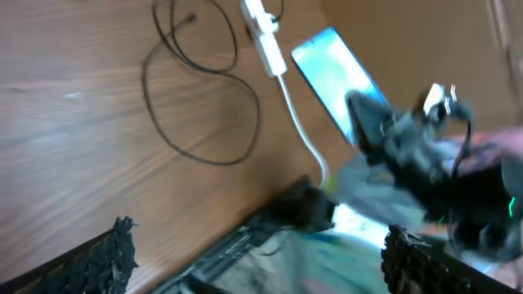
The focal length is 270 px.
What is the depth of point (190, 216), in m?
0.51
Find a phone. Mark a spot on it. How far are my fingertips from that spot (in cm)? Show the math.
Where the fingertips would meet: at (259, 241), depth ~ 9.5 cm
Phone: at (331, 69), depth ~ 37.5 cm
Ahead = object depth - fingertip depth = 37.5 - 9.5 = 28.0 cm
Right of the fingertips ~ 9.9 cm
Down from the fingertips ~ -14.5 cm
Distance = sqrt(ahead**2 + right**2 + down**2) = sqrt(28.0**2 + 9.9**2 + (-14.5)**2) = 33.0 cm
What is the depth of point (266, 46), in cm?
69.4
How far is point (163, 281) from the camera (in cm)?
45.7
